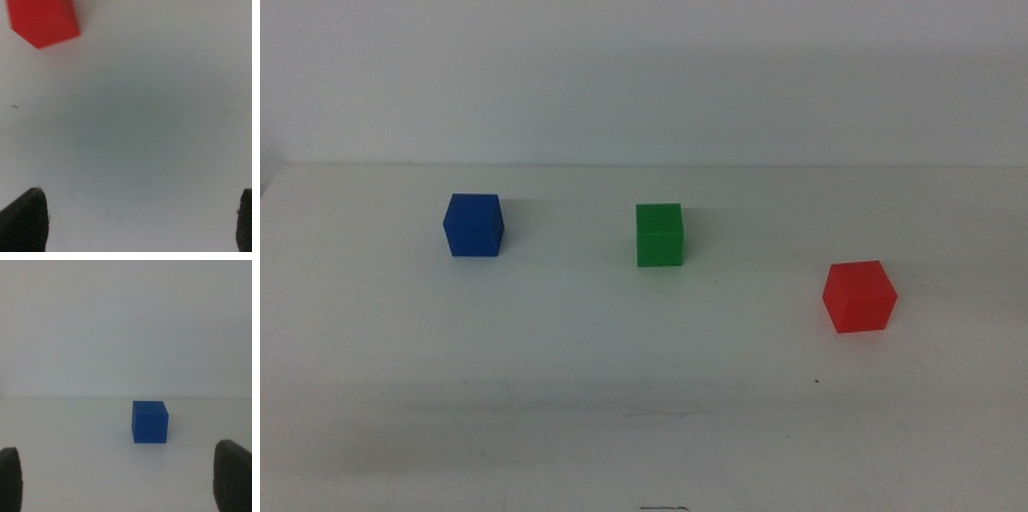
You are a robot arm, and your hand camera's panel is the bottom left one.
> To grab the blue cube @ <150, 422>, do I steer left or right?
right
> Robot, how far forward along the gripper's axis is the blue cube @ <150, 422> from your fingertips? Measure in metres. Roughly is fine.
0.33 metres
